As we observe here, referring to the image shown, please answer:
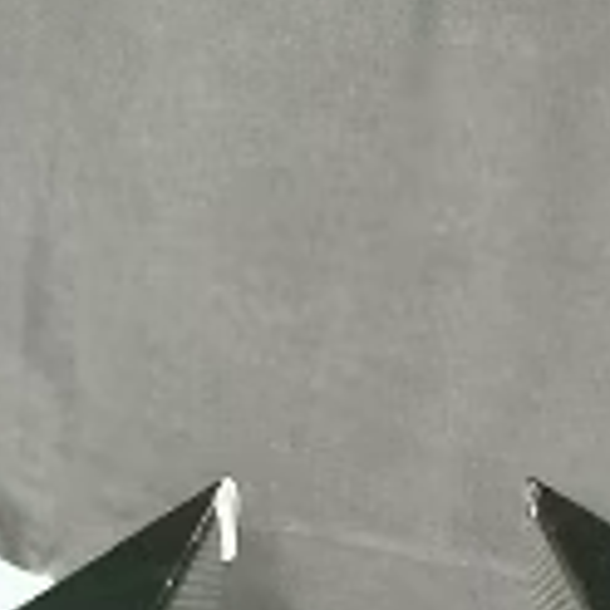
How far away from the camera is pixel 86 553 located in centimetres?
40.1

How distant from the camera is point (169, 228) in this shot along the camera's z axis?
1.167 ft

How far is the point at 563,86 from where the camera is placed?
29.3cm

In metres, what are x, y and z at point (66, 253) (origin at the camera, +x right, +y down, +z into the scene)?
(-0.078, -0.017, 0.369)

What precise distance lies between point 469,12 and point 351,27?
3.4 cm

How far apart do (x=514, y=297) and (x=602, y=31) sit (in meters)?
0.075

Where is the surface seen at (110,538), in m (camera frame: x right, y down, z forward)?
(-0.068, 0.082, 0.394)

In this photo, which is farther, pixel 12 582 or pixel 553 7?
pixel 12 582

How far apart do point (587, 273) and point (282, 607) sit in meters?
0.156

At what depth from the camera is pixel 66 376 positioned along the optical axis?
0.383 meters

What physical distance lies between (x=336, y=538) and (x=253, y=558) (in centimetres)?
3.3

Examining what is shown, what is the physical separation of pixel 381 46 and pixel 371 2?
0.012m

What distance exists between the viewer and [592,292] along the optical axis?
30.5cm

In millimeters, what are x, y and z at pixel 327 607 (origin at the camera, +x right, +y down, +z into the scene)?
(7, 100, 368)

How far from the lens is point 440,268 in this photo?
1.054 feet

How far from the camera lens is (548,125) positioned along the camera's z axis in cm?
29.7

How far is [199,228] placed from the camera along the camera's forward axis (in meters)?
0.353

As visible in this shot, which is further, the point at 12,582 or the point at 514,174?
the point at 12,582

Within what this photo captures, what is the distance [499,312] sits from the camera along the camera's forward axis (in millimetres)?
318

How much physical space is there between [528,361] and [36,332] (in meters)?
0.167
